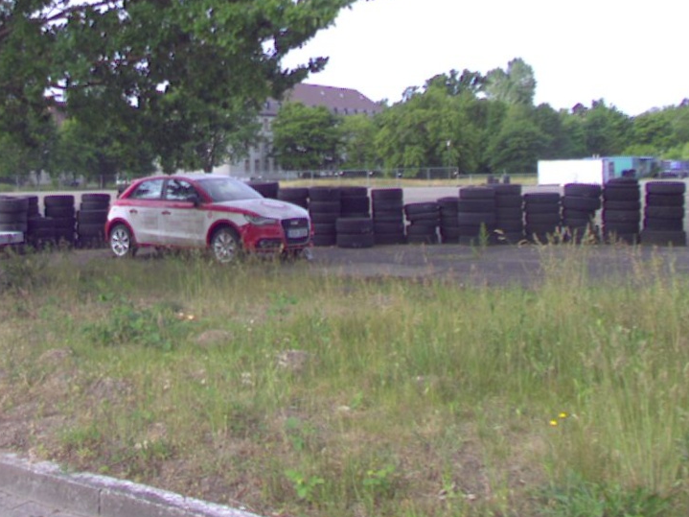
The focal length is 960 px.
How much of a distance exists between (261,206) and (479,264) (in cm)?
342

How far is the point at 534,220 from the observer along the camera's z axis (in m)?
18.6

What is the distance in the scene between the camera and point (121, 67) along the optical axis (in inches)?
343

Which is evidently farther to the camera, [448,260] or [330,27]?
[448,260]

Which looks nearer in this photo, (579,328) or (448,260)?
(579,328)

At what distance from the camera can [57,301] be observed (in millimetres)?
9368

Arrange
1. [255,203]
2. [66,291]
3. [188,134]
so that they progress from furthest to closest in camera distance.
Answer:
[255,203] > [188,134] > [66,291]

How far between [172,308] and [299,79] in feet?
10.7

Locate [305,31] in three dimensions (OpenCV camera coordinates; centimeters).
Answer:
(-31, -180, 780)

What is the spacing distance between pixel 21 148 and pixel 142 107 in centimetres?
363

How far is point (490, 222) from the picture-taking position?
1822 cm

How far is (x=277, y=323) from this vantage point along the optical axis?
317 inches

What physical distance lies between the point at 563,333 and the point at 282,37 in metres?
3.26

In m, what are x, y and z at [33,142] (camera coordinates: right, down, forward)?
(-4.90, -1.77, 14.56)

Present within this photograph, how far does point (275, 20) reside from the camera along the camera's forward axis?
25.5 ft

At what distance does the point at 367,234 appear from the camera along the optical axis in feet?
59.2

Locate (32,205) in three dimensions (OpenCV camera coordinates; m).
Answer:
(-6.10, -0.96, 18.16)

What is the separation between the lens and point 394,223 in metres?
18.8

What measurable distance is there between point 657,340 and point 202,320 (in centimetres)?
345

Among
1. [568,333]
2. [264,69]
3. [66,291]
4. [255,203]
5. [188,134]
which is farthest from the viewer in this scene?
[255,203]

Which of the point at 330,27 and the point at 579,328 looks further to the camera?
the point at 330,27

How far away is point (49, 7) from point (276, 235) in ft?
18.1

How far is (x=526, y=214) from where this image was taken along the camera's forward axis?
18657mm
